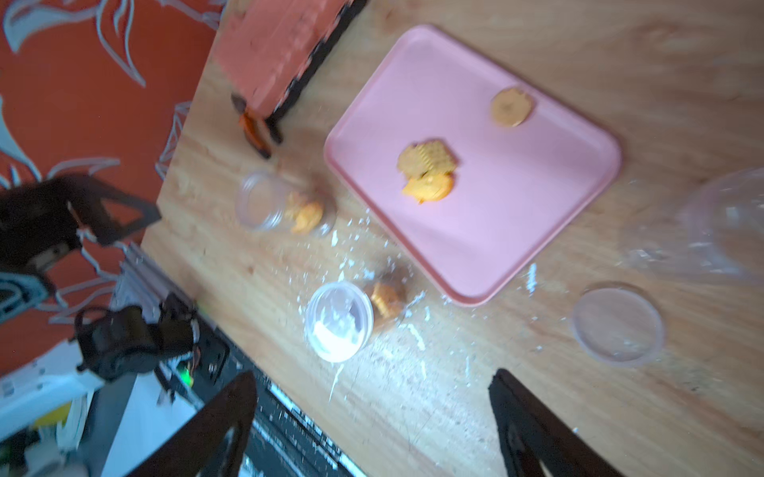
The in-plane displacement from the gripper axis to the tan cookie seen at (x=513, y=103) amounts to 15.4 centimetres right and 7.5 centimetres up.
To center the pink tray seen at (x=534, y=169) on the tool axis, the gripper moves 17.5 centimetres right and 1.4 centimetres up.
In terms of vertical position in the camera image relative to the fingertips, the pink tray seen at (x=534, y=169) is further up.
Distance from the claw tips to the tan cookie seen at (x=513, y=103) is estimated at 31.8 centimetres.
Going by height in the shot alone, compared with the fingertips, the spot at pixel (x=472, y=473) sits lower.
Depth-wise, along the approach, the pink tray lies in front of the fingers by 23.1 centimetres.
